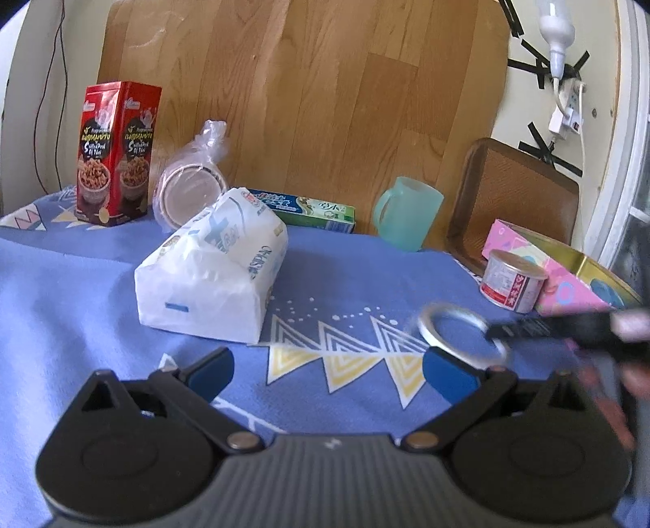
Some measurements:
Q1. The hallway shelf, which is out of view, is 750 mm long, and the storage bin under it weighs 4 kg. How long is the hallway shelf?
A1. The hallway shelf is 750 mm long.

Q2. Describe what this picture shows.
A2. A black gripper faces a table with a blue cloth holding a red box, a white plastic package, a pale teal mug, a roll of tape and other items, with a round-edged wooden board behind them, while a person's hand is partly visible at the right.

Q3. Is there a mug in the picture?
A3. Yes, there is a mug near the back of the table.

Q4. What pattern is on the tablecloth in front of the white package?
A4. It has a row of white and yellow triangles with striped tops.

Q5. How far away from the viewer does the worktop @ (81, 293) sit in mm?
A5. 181mm

